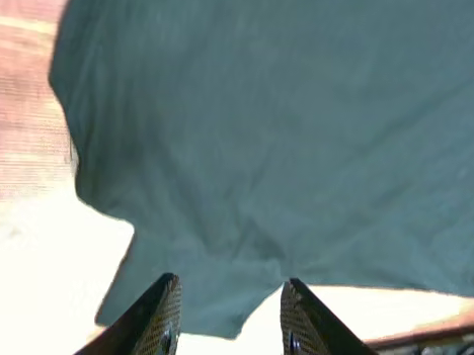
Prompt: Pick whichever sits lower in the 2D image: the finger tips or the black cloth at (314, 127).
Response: In the 2D image, the finger tips appear lower than the black cloth at (314, 127).

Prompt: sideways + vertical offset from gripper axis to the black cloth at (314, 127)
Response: The gripper should go 3.0 inches to the right and 1.0 inches down.

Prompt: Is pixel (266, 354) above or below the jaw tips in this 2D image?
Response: In the 2D image, pixel (266, 354) is below the jaw tips.

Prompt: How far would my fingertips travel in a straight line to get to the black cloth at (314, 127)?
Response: 9.6 inches in a straight line.

